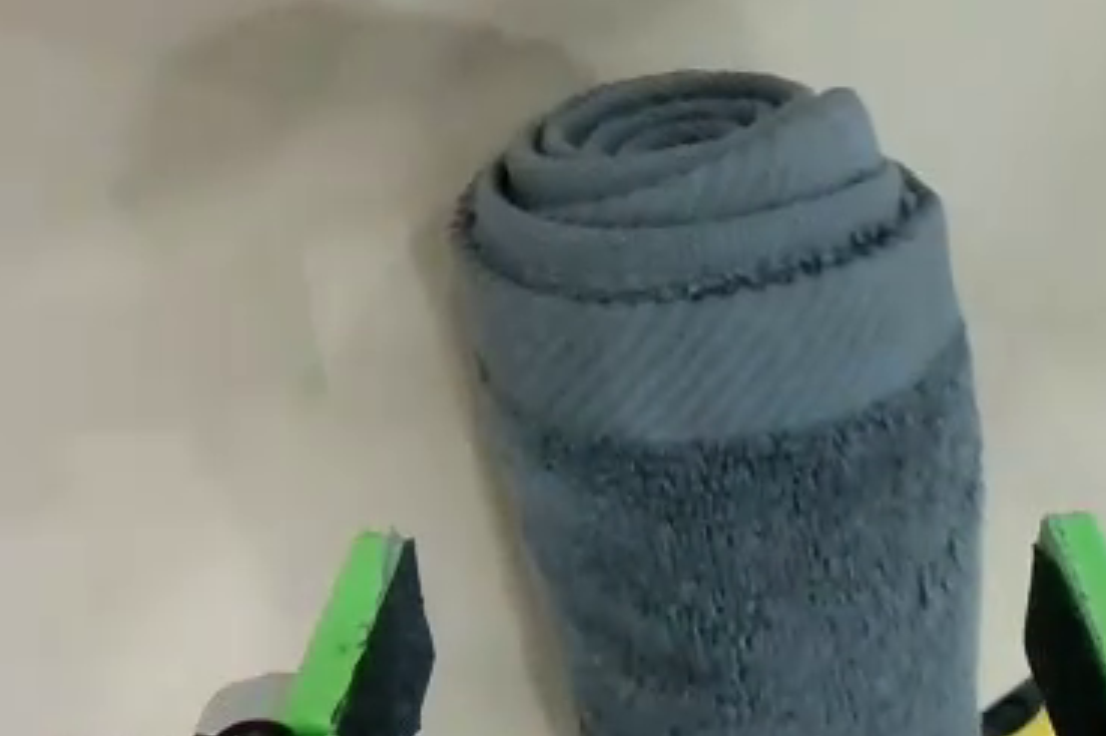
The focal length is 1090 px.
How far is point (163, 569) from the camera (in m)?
0.173
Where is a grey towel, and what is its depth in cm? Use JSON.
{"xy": [716, 313], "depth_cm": 14.0}
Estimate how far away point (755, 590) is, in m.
0.153
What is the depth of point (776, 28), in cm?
21.8
